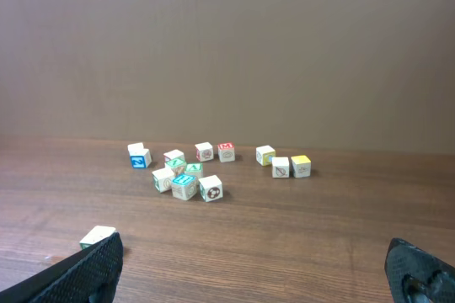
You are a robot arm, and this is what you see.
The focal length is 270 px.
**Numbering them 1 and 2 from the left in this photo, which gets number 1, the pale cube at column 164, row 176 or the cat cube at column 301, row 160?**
the pale cube

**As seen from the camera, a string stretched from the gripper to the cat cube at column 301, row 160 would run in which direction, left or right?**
right

